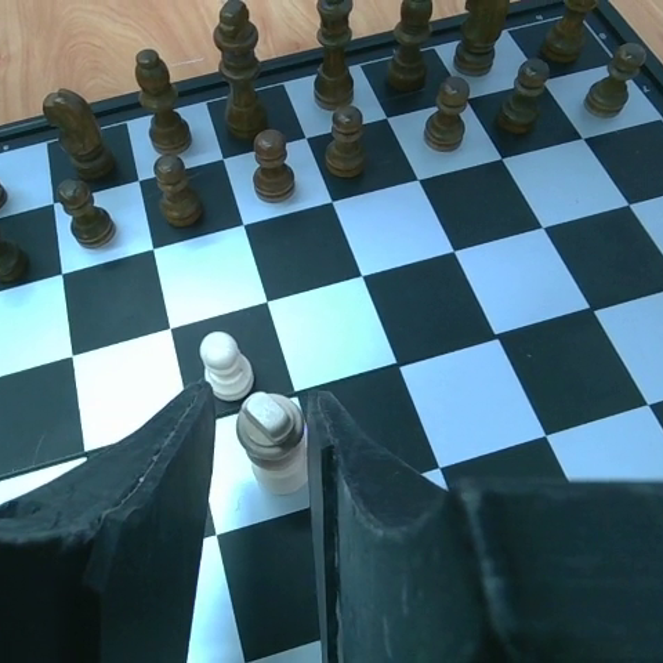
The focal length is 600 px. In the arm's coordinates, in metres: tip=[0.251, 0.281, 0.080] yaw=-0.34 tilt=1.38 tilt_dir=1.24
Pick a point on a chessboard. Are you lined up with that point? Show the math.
Chessboard: at (554, 297)
Going straight down, the gripper lands at: (259, 399)
Gap right in the image ≈ 0.099 m
Gap up in the image ≈ 0.052 m
Image right, in the arm's axes = (cos(yaw), sin(yaw)) = (cos(-0.34), sin(-0.34)) = (0.943, -0.333)
Image up, in the arm's axes = (-sin(yaw), cos(yaw)) = (0.333, 0.943)
Move = gap right × image right + gap up × image up = 0.099 × (0.943, -0.333) + 0.052 × (0.333, 0.943) = (0.111, 0.016) m
New position = tip + move = (0.251, 0.281) + (0.111, 0.016) = (0.362, 0.297) m
Distance to move = √(0.111² + 0.016²) = 0.112 m
Lined up (within 0.02 m)? 0.112 ≥ 0.02, so no
